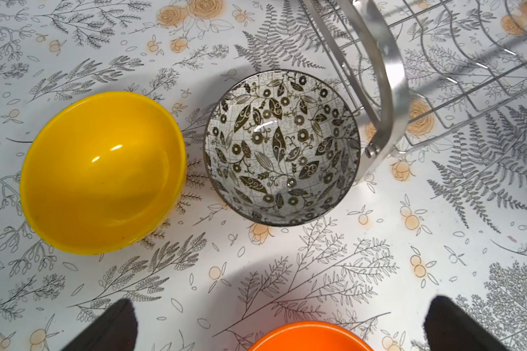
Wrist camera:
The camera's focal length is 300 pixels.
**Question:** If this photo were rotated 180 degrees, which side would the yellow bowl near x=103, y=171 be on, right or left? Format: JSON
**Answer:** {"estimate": "right"}

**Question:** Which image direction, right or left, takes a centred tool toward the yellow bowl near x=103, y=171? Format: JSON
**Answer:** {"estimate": "left"}

